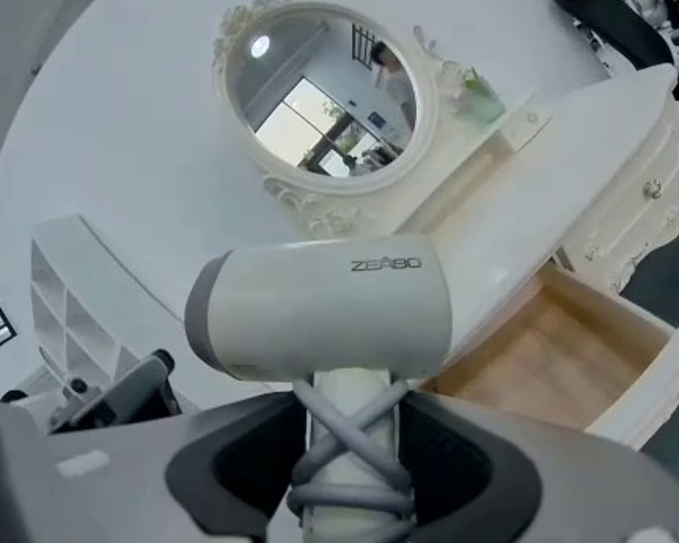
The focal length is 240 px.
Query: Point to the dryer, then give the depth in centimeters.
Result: (x=321, y=313), 9 cm
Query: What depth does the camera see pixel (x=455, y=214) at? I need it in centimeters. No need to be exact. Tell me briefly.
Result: Roughly 52 cm.
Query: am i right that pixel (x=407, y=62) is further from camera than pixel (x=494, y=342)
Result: Yes
